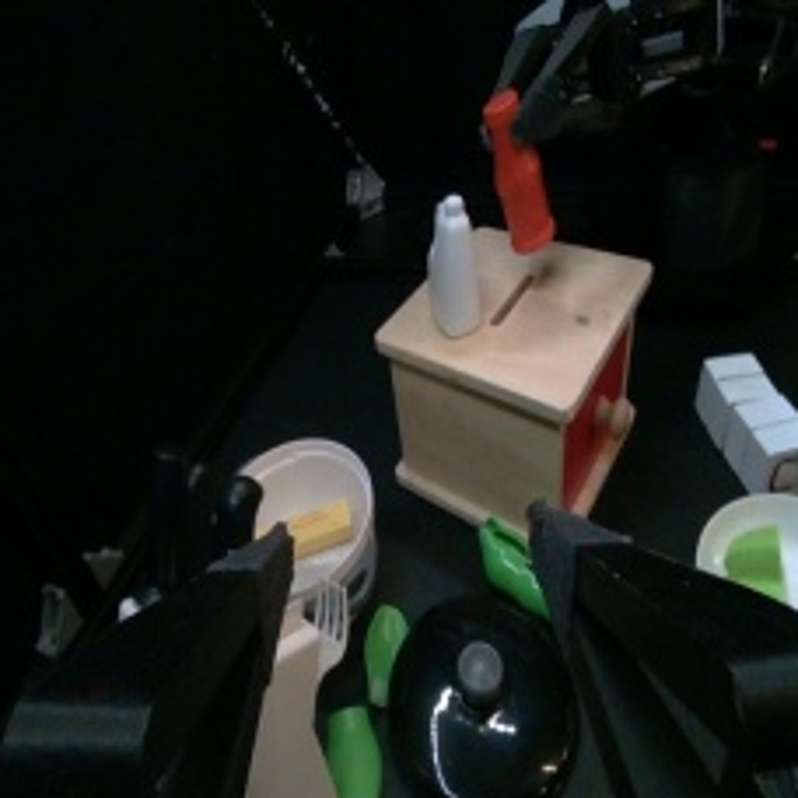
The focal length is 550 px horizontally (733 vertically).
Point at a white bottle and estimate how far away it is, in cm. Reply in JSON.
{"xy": [456, 295], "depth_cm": 35.1}
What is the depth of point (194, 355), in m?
0.49
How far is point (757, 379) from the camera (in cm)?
42.3
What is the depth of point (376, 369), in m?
0.56
